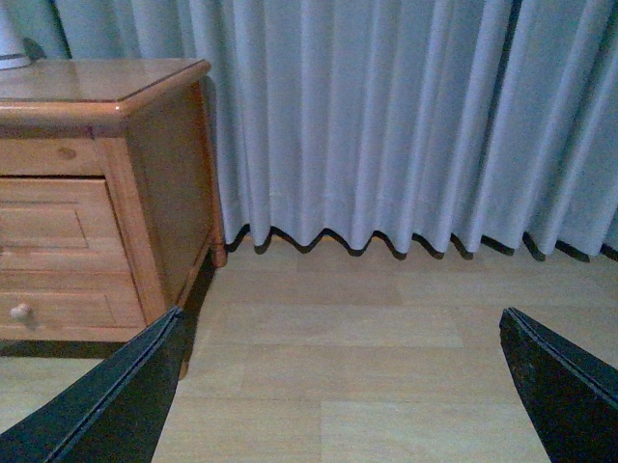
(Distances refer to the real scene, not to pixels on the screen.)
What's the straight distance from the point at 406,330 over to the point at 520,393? 782 mm
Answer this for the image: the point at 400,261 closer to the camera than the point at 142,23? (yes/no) No
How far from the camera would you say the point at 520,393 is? 92 mm
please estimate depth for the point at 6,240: 556 mm
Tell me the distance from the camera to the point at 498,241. 1082 mm
